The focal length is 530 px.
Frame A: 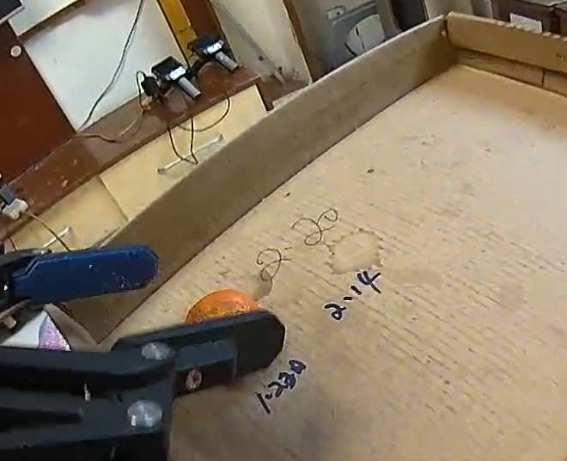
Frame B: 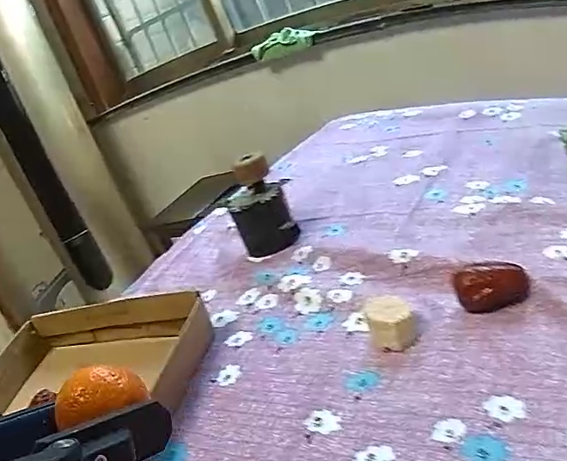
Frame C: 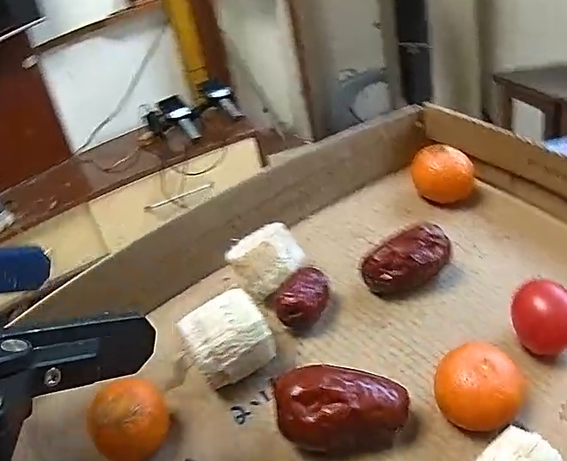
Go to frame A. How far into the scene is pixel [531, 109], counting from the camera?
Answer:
about 0.284 m
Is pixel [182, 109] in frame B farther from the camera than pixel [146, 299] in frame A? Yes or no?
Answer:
yes
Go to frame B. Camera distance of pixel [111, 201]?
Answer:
about 2.079 m
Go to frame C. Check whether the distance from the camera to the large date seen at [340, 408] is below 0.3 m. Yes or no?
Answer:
yes
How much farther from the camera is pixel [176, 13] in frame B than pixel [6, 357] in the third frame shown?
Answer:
1.916 m
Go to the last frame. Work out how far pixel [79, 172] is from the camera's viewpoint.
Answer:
about 1.817 m
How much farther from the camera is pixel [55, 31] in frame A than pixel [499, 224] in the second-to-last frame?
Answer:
1.346 m
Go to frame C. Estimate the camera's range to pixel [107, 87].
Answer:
about 1.937 m
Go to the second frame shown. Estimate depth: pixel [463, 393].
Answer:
about 0.266 m
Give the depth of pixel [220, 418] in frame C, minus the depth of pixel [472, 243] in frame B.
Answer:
-0.202 m
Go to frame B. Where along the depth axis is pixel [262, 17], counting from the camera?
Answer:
about 1.816 m
